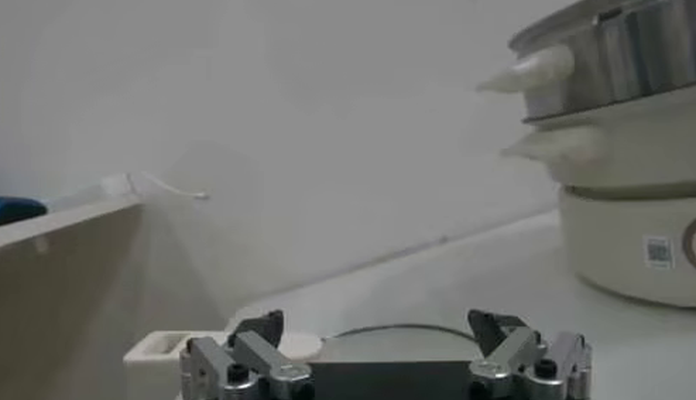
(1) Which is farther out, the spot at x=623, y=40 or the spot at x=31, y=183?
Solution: The spot at x=31, y=183.
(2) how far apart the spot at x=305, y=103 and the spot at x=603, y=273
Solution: 47.1 centimetres.
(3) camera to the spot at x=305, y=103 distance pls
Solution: 69.8 centimetres.
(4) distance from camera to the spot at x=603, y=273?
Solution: 36.9 centimetres.
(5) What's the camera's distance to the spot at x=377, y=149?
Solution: 69.9 centimetres.
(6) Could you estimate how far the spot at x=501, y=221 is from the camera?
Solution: 69.7 centimetres.
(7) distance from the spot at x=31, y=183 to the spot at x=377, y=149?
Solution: 55.7 centimetres.
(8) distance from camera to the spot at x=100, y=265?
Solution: 75.4 centimetres.
